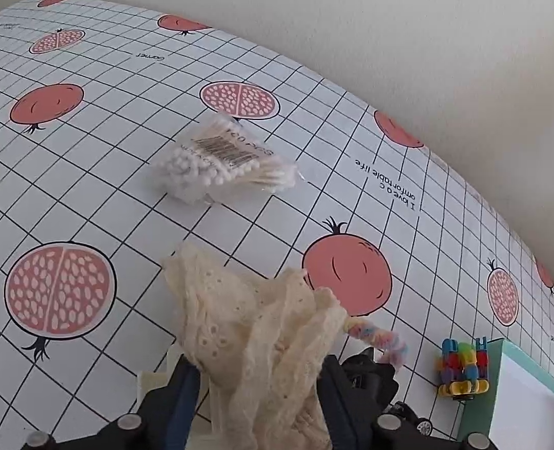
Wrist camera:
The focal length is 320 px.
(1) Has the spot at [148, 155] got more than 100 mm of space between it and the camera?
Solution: Yes
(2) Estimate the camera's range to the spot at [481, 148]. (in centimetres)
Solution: About 35.0 cm
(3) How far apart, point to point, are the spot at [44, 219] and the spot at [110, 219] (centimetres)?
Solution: About 4.6 cm
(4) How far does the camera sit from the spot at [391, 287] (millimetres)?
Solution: About 213 mm
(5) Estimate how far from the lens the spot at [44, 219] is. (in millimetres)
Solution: About 159 mm
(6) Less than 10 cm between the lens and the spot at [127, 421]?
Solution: Yes
